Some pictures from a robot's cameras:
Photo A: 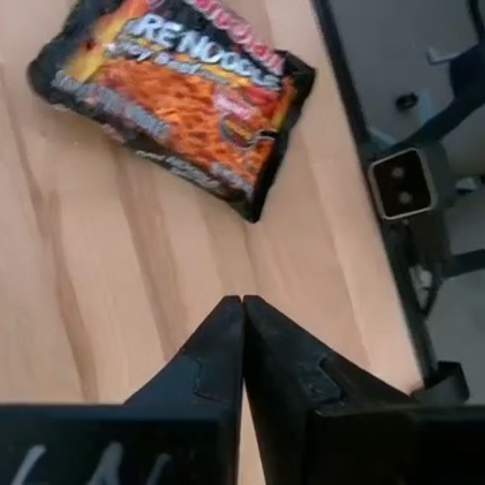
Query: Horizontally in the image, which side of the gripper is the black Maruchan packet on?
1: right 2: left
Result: 2
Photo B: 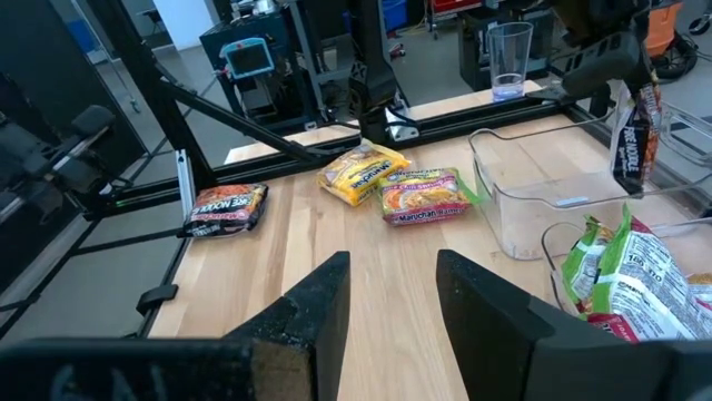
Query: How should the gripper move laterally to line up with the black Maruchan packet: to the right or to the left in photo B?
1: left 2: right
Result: 2
